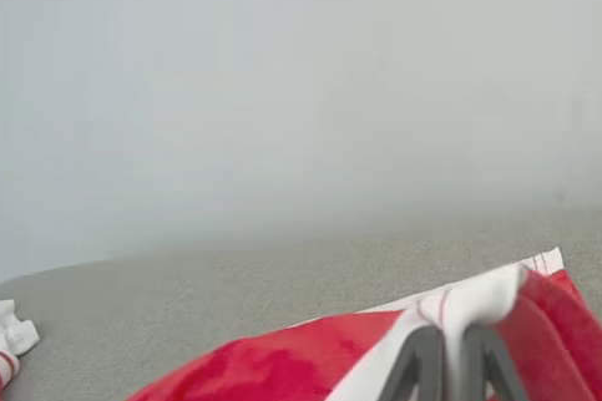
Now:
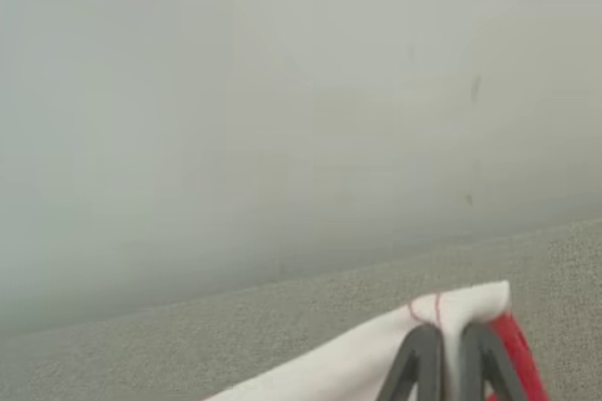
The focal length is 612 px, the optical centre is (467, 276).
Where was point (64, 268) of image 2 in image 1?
[236, 221]
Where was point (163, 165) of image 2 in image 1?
[334, 143]
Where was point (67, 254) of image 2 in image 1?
[243, 210]
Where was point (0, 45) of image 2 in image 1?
[248, 43]
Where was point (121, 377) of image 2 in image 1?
[302, 266]
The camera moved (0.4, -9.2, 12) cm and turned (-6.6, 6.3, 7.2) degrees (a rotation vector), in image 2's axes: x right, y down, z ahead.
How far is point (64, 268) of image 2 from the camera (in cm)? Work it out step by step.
Match in image 1: (236, 221)
Lens distortion: small
With the camera's turn undone = (236, 221) rotated by (6.6, -6.3, -7.2) degrees = (141, 180)
Parallax in y = 180 − 268 = -88 px
Pixels from centre = 180 − 276 = -96 px
Depth = (focal length × move down − pixels from centre × move ahead) ÷ parallax = (612 × (-9.2) − (-96) × 12) ÷ (-88) = (-5630.4 − (-1152)) ÷ (-88) = -4478.4 ÷ (-88) = 50.9 cm
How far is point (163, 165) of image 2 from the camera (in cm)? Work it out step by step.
Match in image 1: (334, 143)
Lens distortion: small
With the camera's turn undone = (334, 143) rotated by (6.6, -6.3, -7.2) degrees = (235, 85)
Parallax in y = 85 − 165 = -80 px
Pixels from centre = 85 − 276 = -191 px
Depth = (focal length × move down − pixels from centre × move ahead) ÷ parallax = (612 × (-9.2) − (-191) × 12) ÷ (-80) = (-5630.4 − (-2292)) ÷ (-80) = -3338.4 ÷ (-80) = 41.7 cm
